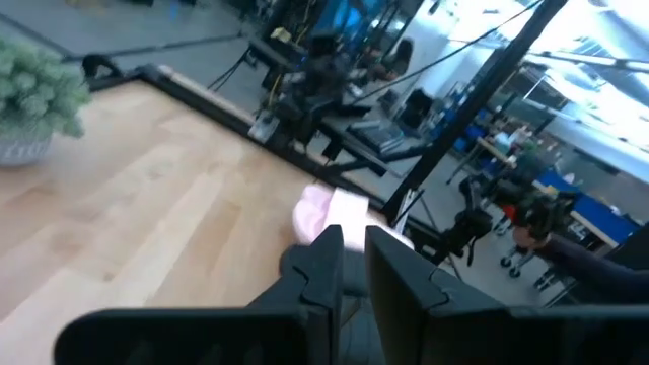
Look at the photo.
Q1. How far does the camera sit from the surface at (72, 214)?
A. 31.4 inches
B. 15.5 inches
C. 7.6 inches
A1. B. 15.5 inches

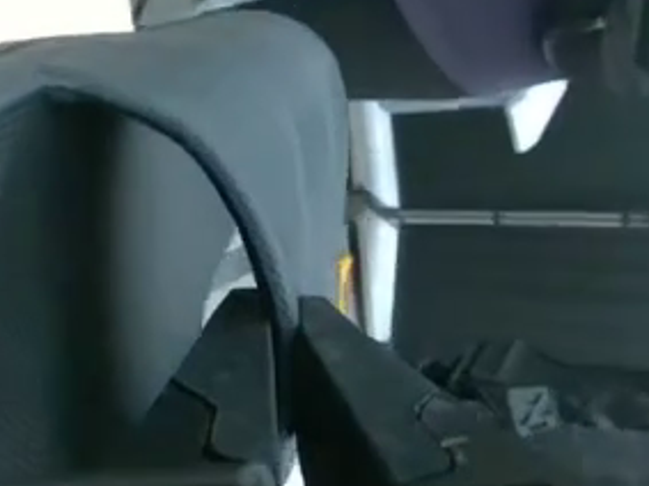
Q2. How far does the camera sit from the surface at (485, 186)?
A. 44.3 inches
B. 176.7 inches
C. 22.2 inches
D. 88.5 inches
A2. D. 88.5 inches

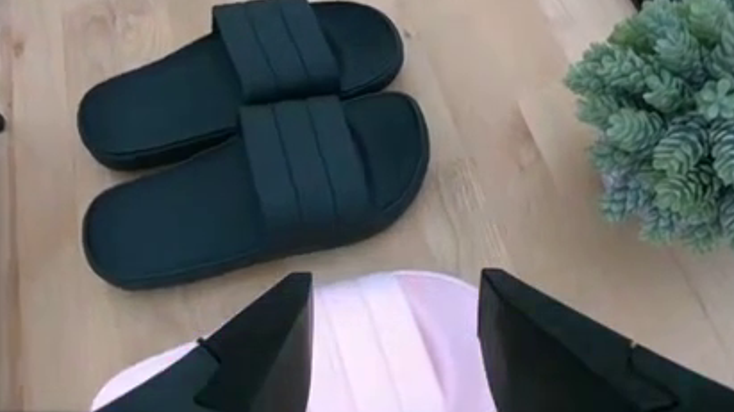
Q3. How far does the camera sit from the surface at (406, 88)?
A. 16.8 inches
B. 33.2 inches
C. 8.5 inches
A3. A. 16.8 inches

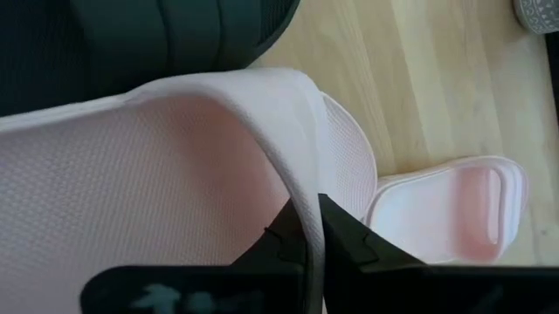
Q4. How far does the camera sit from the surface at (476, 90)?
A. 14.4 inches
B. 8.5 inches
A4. A. 14.4 inches

